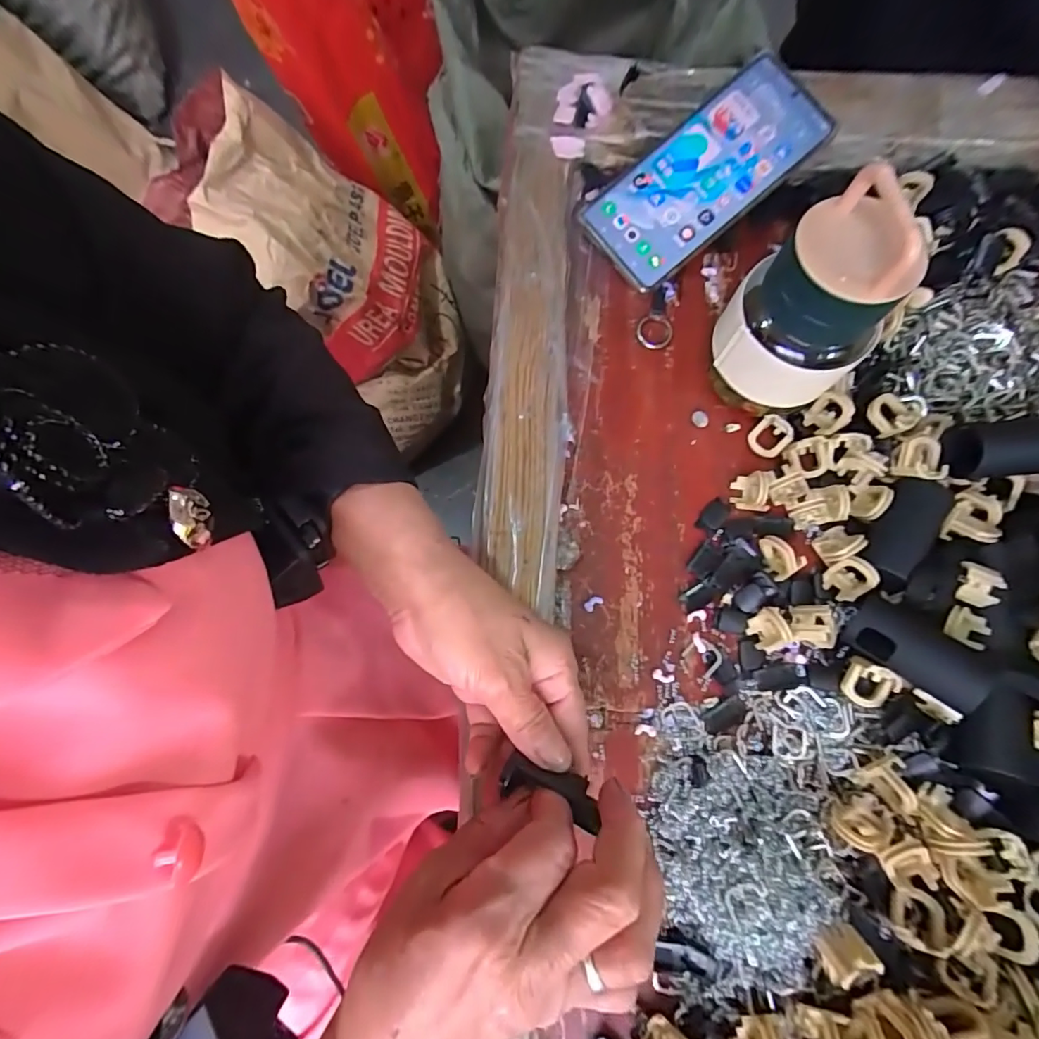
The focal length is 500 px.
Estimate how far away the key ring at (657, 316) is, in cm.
34.4
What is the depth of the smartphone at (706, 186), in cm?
33.9
